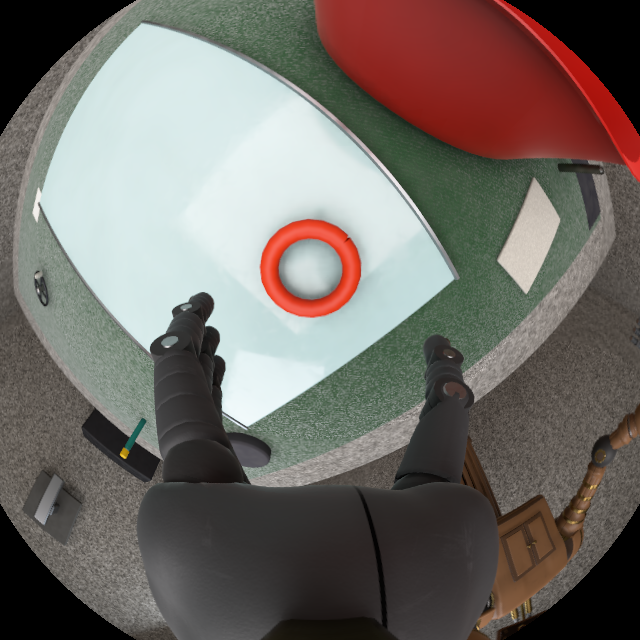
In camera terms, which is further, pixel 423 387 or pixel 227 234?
pixel 423 387

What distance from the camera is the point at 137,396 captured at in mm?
455

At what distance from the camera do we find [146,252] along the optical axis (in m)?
0.277

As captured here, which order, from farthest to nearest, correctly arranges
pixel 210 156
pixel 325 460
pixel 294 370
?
pixel 325 460 > pixel 294 370 > pixel 210 156

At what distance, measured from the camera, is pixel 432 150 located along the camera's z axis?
0.223m

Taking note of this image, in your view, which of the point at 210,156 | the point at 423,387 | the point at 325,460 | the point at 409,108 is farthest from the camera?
the point at 325,460

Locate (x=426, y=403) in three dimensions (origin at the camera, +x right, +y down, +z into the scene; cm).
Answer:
(4.9, 3.9, 9.0)

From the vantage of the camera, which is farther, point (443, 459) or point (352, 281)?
point (352, 281)

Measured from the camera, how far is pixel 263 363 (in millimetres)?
372

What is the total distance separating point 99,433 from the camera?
2.689ft

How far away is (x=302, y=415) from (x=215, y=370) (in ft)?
1.206

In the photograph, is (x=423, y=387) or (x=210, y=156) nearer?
(x=210, y=156)

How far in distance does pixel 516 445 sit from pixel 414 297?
1.780 metres

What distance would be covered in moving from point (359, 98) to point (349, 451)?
75.5 centimetres

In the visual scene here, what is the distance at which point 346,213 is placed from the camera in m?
0.264

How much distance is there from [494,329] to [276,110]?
53.1 centimetres

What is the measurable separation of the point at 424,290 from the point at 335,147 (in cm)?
24.0

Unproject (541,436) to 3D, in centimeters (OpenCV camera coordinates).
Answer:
(161.6, 85.0, 87.1)

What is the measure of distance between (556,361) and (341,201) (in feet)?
7.189

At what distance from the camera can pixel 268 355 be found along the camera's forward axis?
1.195ft

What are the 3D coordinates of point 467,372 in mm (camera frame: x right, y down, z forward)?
(333, 118, 416)

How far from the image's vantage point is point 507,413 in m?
1.238

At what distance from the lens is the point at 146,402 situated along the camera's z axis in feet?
1.519
